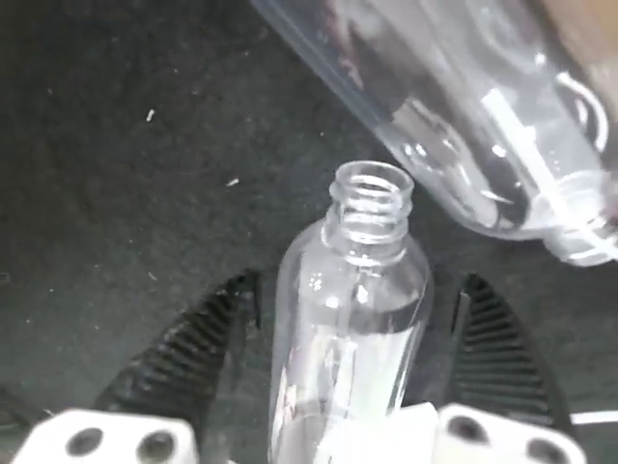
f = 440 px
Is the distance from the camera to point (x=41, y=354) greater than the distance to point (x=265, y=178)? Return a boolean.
true
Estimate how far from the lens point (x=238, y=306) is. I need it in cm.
11.4 cm
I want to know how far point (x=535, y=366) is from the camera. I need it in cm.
9.1 cm
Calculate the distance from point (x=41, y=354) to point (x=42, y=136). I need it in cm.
9.3 cm
